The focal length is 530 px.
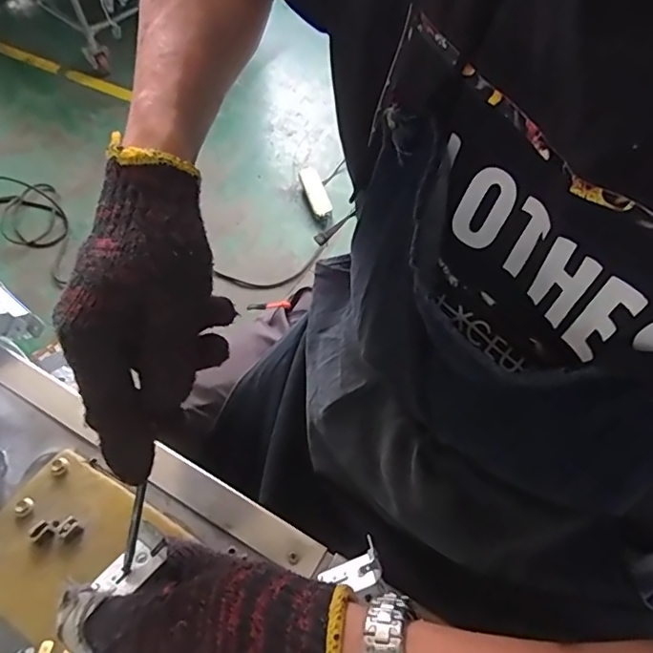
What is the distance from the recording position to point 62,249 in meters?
1.470

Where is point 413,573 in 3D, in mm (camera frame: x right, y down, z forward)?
(65, 182, 395)

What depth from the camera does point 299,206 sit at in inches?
59.94

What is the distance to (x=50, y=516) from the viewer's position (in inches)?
14.18

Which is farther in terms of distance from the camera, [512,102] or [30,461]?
[30,461]

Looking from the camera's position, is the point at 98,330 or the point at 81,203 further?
the point at 81,203

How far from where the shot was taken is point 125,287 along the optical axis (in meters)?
0.250

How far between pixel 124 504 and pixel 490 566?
252mm

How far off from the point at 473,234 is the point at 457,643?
18.2 cm

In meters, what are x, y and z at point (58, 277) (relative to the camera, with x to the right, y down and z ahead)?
(-0.724, -0.133, 1.444)

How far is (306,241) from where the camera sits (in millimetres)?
1459

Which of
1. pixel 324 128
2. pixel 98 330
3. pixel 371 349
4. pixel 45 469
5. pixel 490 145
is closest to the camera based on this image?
pixel 490 145

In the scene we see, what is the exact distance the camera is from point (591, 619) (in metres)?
0.350

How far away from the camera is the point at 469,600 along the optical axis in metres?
0.367

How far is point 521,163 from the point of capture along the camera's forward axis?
0.217 meters

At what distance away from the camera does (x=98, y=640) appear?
0.249 meters

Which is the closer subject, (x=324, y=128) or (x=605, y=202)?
(x=605, y=202)

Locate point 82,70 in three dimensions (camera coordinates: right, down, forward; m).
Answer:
(-0.842, -0.884, 1.844)

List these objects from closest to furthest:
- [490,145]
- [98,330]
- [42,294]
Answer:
[490,145], [98,330], [42,294]

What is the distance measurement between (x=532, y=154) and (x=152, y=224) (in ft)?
0.565

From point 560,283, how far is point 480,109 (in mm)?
80

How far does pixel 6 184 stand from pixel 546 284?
1.656m

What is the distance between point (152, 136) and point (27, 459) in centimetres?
26.3
